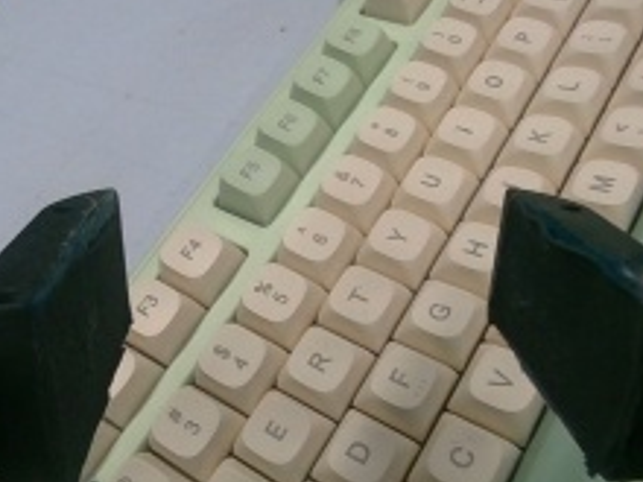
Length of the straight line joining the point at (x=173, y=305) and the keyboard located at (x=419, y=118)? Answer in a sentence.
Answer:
The estimated distance from the keyboard located at (x=419, y=118) to the point at (x=173, y=305) is 8.6 centimetres.
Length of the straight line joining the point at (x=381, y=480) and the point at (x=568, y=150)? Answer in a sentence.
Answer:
The estimated distance from the point at (x=568, y=150) to the point at (x=381, y=480) is 9.6 centimetres.
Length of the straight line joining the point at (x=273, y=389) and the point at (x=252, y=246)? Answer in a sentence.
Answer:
The estimated distance from the point at (x=252, y=246) to the point at (x=273, y=389) is 4.4 centimetres.
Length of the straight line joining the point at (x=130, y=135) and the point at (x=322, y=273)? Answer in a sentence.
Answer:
The estimated distance from the point at (x=322, y=273) to the point at (x=130, y=135) is 13.9 centimetres.
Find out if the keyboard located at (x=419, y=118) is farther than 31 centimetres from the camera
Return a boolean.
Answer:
False
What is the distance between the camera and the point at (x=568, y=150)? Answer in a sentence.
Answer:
In camera coordinates, the point at (x=568, y=150) has a depth of 16.8 centimetres.
